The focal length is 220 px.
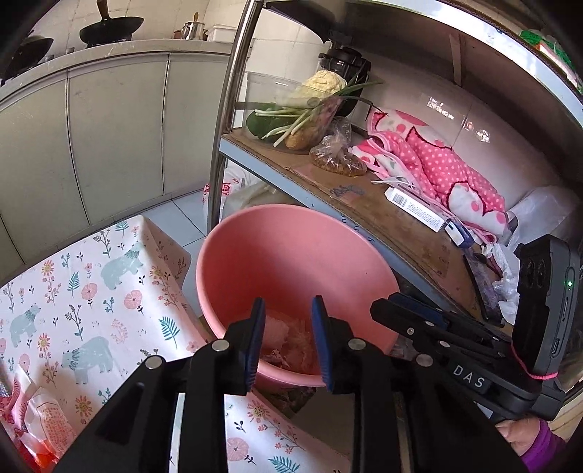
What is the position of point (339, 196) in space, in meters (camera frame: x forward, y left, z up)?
(0.354, -0.081, 0.084)

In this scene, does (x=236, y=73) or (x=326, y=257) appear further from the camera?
(x=236, y=73)

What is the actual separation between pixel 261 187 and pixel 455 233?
484 mm

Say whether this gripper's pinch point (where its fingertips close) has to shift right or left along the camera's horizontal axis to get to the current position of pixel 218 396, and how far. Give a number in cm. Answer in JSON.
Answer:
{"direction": "left", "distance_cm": 2.1}

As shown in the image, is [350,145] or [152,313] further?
[350,145]

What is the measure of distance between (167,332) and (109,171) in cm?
83.7

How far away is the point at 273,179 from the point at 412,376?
40.6 centimetres

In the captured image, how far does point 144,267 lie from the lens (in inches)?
7.91

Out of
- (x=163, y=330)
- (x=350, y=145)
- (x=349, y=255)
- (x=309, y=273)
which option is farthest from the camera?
(x=350, y=145)

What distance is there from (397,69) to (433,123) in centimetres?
19.8

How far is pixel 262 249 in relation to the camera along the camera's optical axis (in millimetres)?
313

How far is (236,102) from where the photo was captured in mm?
425

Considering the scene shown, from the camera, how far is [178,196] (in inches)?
40.61

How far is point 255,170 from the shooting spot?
43.9 centimetres

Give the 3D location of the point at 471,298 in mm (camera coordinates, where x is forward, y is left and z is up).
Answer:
(267, -292, -83)

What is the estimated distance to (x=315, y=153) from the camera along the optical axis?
41.2cm

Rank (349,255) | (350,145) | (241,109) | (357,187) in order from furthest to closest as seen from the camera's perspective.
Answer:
(350,145)
(241,109)
(357,187)
(349,255)

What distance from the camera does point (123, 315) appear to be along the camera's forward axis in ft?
0.55

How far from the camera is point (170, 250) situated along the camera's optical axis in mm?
310

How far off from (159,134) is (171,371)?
952mm

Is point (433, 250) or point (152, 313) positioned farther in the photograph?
point (433, 250)

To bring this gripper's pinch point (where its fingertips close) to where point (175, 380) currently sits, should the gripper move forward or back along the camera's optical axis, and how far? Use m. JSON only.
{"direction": "back", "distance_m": 0.065}

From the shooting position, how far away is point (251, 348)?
81 mm

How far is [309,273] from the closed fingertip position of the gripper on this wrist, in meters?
0.23

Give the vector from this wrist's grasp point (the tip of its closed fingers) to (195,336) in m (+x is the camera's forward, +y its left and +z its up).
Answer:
(0.043, 0.082, -0.043)

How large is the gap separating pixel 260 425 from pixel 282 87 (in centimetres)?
48.5

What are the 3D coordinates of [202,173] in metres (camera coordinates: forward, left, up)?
(1.039, 0.447, 0.380)
